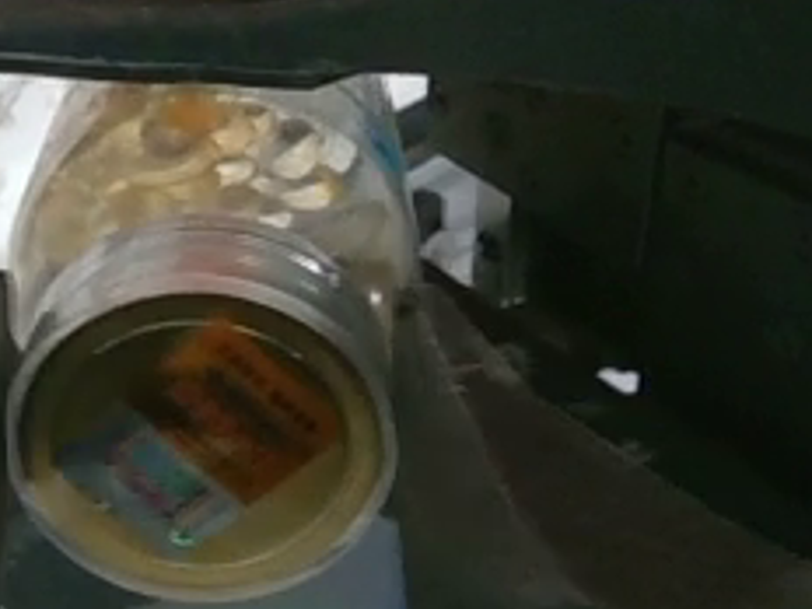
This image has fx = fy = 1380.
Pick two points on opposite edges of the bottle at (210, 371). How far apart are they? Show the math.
True span ~ 5.8 cm
Edges: (206, 596), (217, 89)
Apparent span = sqrt((217 - 206)**2 + (596 - 89)**2) = 507 px
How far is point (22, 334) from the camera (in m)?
0.130
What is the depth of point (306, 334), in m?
0.128
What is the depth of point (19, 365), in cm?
12.6
